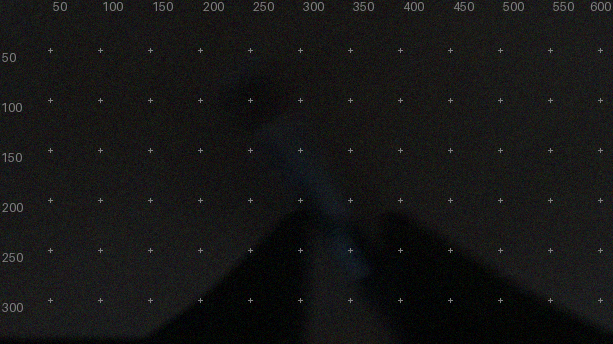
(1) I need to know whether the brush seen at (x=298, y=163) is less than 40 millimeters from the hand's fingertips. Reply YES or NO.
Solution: YES
